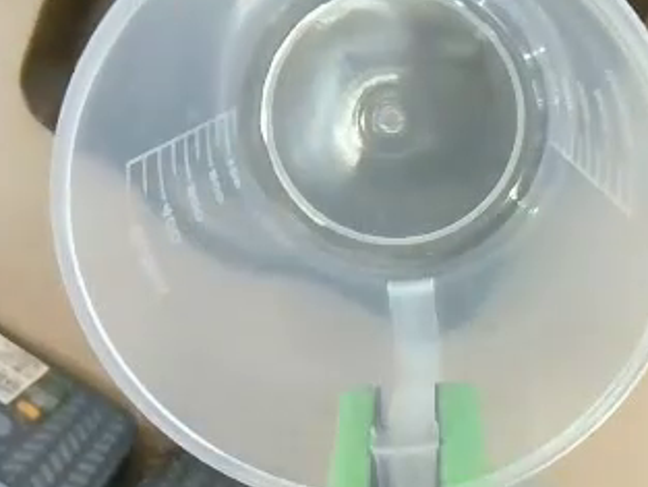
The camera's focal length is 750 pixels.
**Compute the depth of point (520, 162) in camera coordinates. [cm]**
18.8 cm.

**Point (315, 262) is how far from the camera? [cm]**
19.0 cm.

**Can you tell how far point (342, 231) is from the camera? [cm]**
20.3 cm.

**Is point (305, 295) at a shallower depth than point (332, 467)? True or false?**
False.

